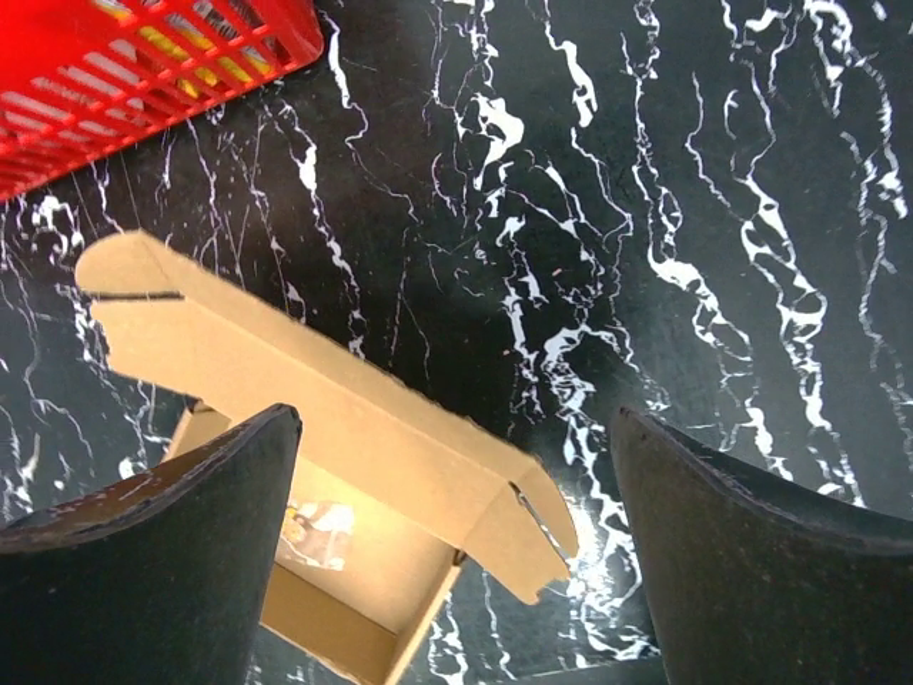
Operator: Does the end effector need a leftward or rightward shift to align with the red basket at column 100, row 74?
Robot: Left.
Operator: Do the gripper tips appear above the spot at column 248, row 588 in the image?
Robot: Yes.
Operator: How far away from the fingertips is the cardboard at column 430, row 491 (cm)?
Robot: 14.1 centimetres, roughly.
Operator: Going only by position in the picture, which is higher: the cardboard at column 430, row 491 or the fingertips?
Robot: In the picture, the fingertips appear higher than the cardboard at column 430, row 491.
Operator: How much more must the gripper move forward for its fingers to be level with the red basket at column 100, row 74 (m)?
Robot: 0.202 metres along the approach axis.
